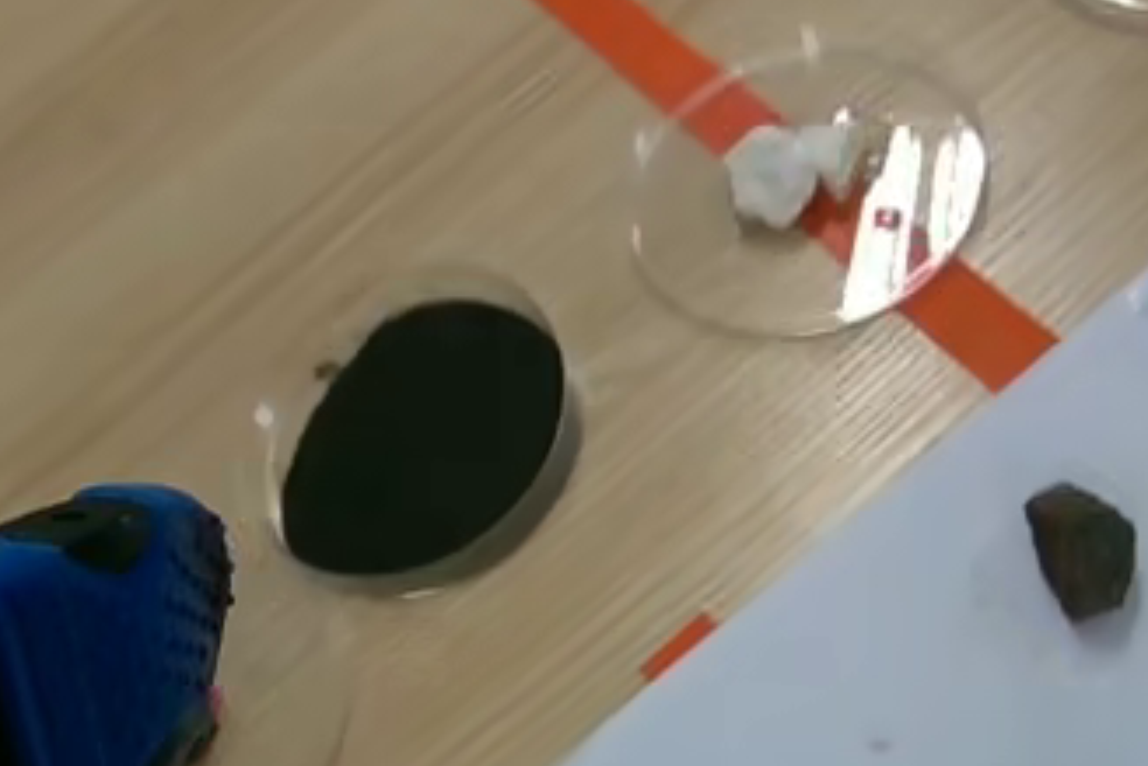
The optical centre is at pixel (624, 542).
How is the dark stone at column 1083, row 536 positioned relative to the camera? Give its x, y, z in millimeters, where the axes are x forward, y right, z up.
(273, 91, 1)
